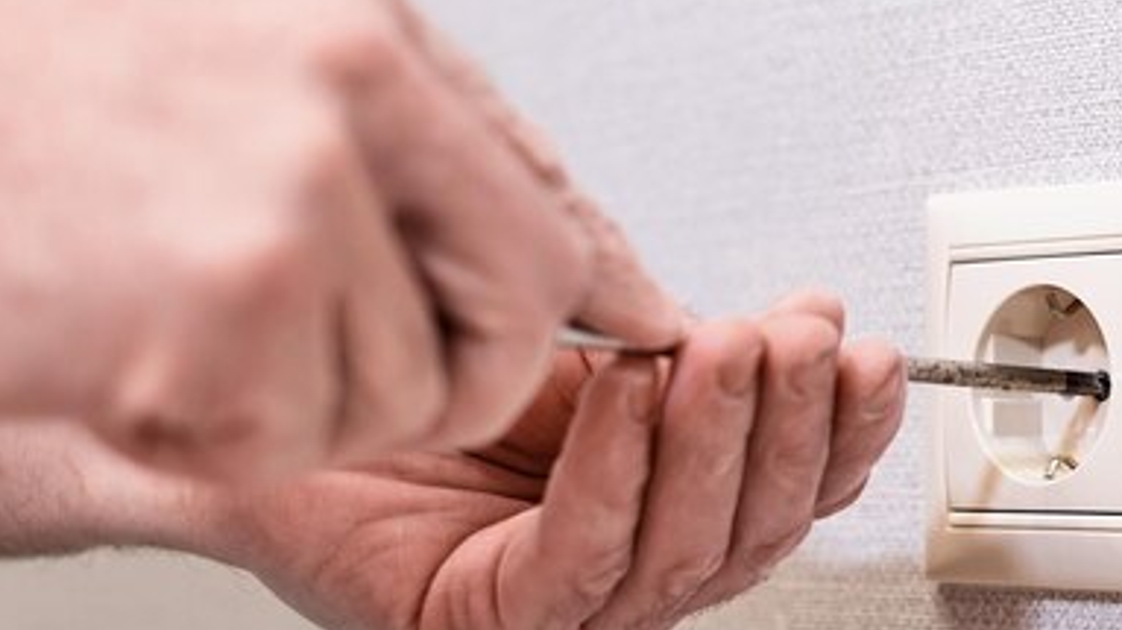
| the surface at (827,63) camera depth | 70.7cm |
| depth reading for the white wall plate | 63.8cm |
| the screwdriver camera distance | 60.0cm |
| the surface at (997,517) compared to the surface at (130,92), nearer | The surface at (130,92) |
